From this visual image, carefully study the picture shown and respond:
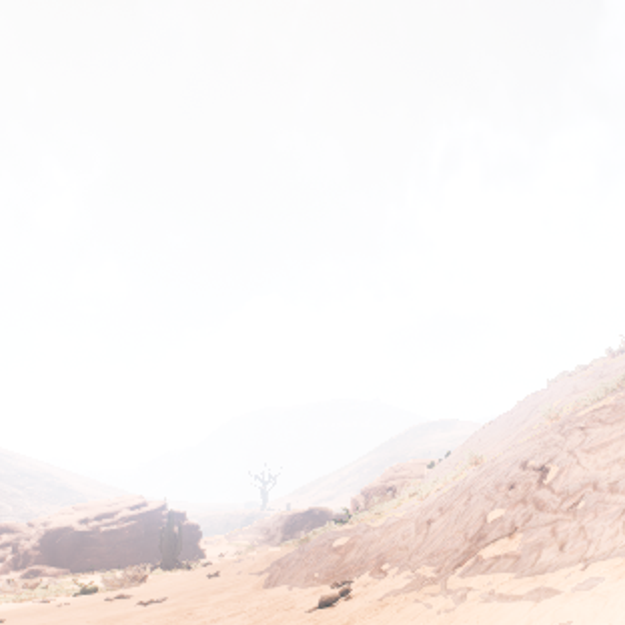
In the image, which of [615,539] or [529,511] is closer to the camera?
[615,539]

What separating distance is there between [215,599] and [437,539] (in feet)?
19.9

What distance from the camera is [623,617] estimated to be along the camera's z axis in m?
3.83

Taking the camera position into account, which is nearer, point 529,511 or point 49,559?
point 529,511

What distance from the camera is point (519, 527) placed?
22.4 ft

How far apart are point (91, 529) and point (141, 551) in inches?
136

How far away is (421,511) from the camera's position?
11.1m

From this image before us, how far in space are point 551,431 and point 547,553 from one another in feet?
12.9

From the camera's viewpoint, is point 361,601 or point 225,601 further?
point 225,601

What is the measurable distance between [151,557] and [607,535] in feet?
147

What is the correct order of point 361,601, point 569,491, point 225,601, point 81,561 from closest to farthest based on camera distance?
point 569,491
point 361,601
point 225,601
point 81,561

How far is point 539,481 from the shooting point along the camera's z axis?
7.62 m

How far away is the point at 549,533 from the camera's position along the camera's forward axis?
6214 mm

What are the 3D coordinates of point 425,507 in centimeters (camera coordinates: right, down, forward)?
(208, 361, 1117)

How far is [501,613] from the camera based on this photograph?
4.97 m

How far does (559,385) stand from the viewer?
16.3 metres

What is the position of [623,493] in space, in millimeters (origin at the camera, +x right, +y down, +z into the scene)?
(3225, 1892, 5984)

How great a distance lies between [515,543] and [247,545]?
49.6m

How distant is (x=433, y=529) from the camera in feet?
31.6

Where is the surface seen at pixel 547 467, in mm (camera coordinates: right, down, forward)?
(3107, 2072, 7845)

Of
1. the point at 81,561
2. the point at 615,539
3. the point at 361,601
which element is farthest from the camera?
the point at 81,561

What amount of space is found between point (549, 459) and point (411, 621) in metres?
3.40

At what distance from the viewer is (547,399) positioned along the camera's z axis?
15.7 m
